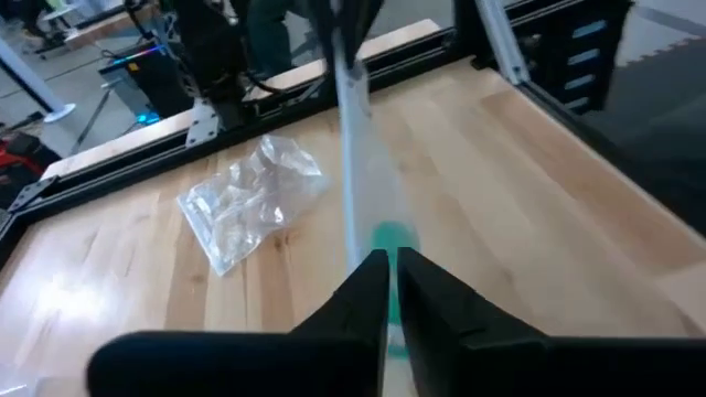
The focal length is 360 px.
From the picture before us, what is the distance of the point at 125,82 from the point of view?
6.612 feet

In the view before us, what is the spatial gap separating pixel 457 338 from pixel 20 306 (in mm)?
560

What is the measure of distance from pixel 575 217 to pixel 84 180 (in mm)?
681

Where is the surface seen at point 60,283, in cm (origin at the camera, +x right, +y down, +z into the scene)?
(-35.8, 10.0, 42.8)

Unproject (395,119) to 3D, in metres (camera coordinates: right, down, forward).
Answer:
(0.053, -0.107, 0.469)

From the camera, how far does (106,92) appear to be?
10.681 feet

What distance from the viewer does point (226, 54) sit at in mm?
457

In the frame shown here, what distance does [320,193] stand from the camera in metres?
0.410

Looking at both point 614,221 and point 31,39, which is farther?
point 31,39

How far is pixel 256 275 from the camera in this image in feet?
1.168

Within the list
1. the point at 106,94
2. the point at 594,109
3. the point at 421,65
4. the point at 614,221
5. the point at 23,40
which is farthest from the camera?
the point at 23,40

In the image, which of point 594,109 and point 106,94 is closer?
point 594,109

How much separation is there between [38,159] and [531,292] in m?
2.579

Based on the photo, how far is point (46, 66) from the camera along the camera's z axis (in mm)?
3822

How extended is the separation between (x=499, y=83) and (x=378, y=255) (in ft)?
1.437

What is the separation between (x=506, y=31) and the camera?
17.58 inches

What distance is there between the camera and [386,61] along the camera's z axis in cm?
54.6
